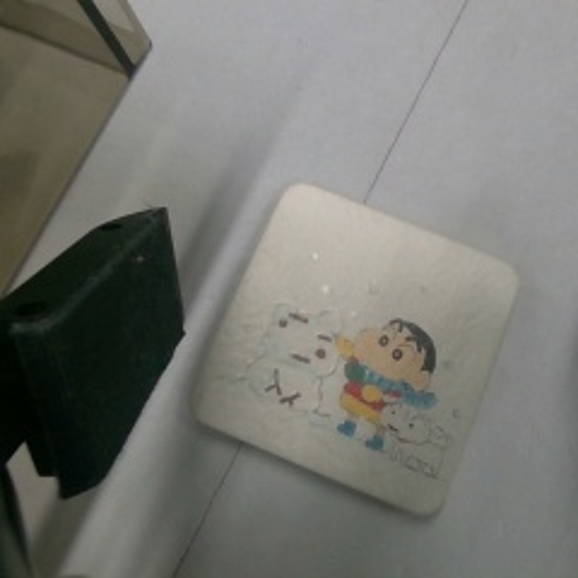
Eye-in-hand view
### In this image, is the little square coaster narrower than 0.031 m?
no

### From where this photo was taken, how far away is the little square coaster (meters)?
0.115

